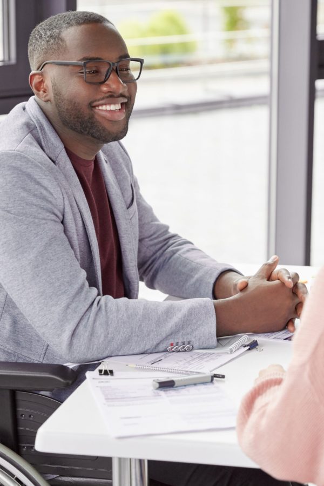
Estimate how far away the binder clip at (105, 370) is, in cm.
268.9
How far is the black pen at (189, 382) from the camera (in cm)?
262.3
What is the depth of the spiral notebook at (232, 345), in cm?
283.5
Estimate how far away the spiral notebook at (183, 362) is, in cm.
275.4
